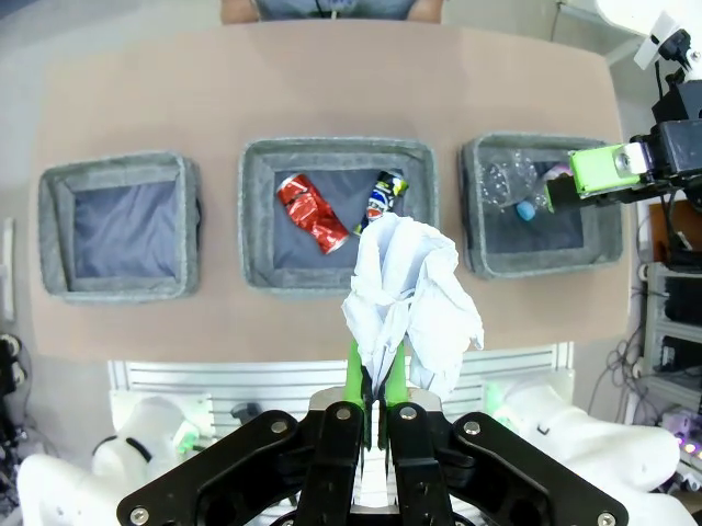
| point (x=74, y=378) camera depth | 1.465 meters |
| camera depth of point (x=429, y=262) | 0.135 meters |
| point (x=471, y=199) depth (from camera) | 0.605 meters |
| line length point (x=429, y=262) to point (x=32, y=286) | 0.799 meters |
